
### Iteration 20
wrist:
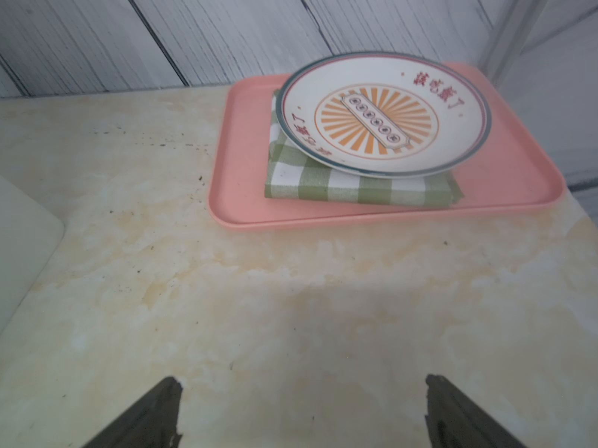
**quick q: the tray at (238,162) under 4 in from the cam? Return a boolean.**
false

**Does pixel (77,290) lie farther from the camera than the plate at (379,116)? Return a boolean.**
false

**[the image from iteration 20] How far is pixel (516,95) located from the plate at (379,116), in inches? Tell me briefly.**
Close to 8.6 in.

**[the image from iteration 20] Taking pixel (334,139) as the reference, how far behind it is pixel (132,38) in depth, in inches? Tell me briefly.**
Roughly 4.7 in farther from the camera.


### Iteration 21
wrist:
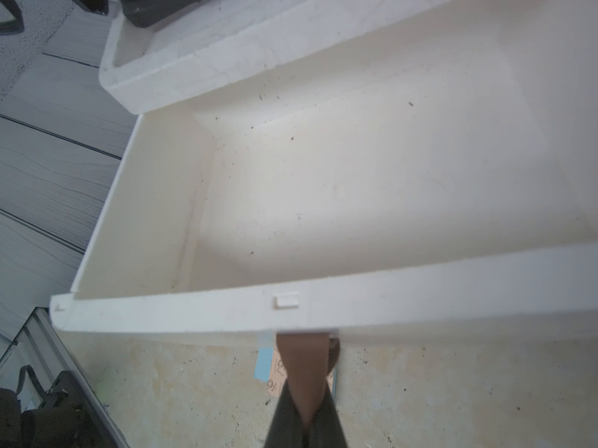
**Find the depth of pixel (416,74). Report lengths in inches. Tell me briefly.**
6.1 in or so.

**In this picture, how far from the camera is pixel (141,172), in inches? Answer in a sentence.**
It's about 6.2 in away.

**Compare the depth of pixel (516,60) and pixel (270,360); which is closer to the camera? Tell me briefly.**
Pixel (516,60), I think.


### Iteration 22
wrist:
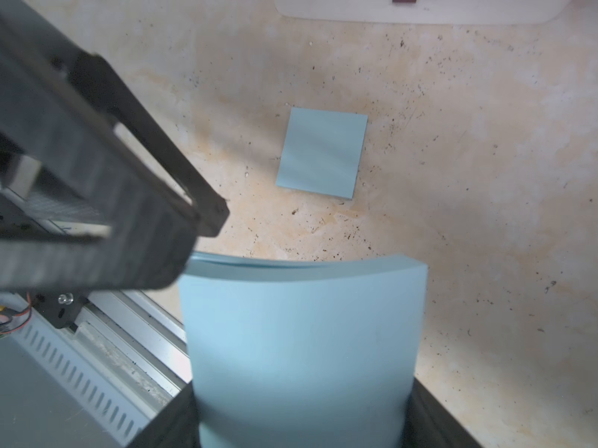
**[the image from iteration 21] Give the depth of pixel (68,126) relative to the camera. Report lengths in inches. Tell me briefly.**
Roughly 20.5 in.

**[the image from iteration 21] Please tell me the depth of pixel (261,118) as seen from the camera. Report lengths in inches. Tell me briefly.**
Depth: 7.5 in.

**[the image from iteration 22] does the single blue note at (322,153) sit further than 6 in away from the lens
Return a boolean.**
true

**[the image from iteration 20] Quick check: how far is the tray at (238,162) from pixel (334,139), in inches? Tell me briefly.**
Estimated: 3.8 in.

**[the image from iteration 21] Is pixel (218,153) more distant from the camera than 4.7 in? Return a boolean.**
true

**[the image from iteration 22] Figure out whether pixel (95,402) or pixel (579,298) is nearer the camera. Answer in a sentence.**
The closer one is pixel (579,298).

